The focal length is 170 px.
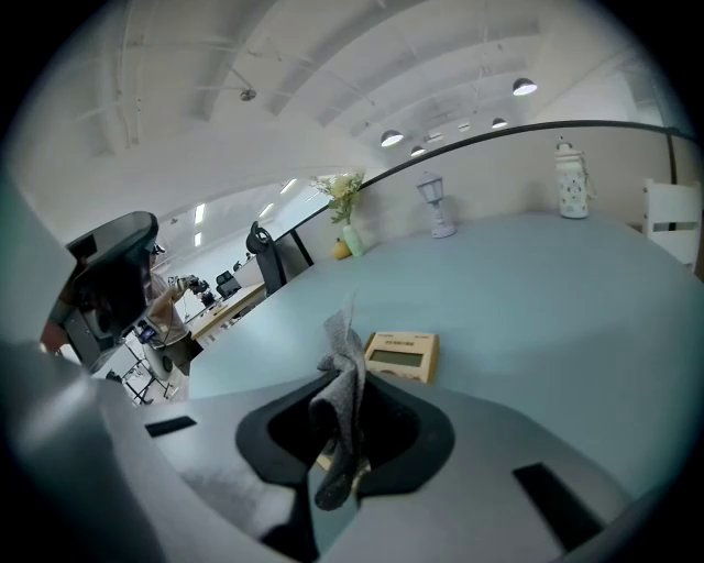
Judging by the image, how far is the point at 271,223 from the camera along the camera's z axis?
5.703 m

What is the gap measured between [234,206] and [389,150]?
5434mm

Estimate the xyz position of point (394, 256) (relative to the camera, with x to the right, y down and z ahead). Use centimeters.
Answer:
(12.1, -8.5, 46.1)

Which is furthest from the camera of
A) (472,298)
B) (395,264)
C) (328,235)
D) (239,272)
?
(239,272)

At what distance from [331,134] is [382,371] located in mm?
5103

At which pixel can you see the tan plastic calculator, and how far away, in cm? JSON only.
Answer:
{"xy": [402, 355], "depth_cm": 15.2}

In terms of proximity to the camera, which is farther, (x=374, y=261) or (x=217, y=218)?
(x=217, y=218)

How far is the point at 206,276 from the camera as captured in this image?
173.22 inches

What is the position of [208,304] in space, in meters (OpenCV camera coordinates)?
(-3.189, 0.387, 3.024)

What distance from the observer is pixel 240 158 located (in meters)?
1.924

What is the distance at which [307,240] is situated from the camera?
90.9cm

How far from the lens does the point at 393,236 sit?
0.644m

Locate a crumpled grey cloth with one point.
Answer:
(343, 368)

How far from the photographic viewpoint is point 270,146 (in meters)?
2.257

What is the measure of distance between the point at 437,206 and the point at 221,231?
606.5 centimetres

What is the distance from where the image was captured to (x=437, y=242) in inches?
16.36

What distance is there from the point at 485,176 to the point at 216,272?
6497 millimetres

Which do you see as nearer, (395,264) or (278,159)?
(395,264)

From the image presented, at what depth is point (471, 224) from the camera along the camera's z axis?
0.423 meters
